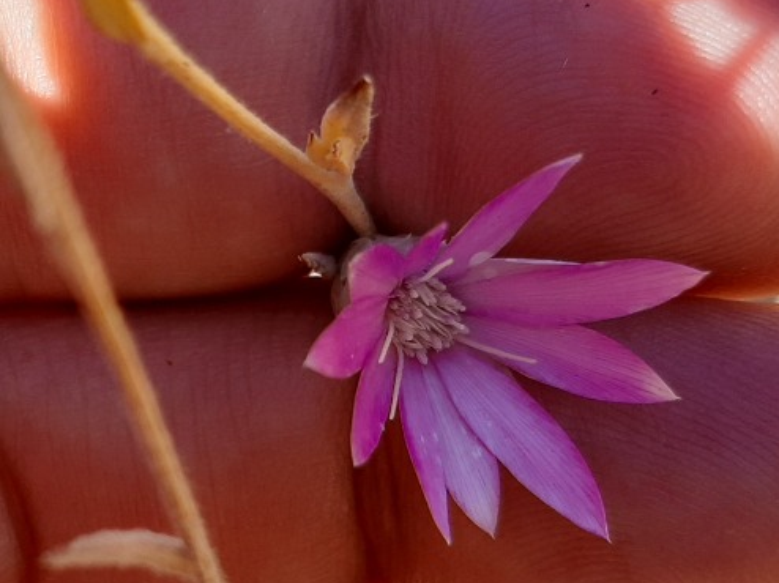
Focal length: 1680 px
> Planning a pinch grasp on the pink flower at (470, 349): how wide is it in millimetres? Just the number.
19
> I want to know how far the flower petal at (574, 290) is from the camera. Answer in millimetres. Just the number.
78
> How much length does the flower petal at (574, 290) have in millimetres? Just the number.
11
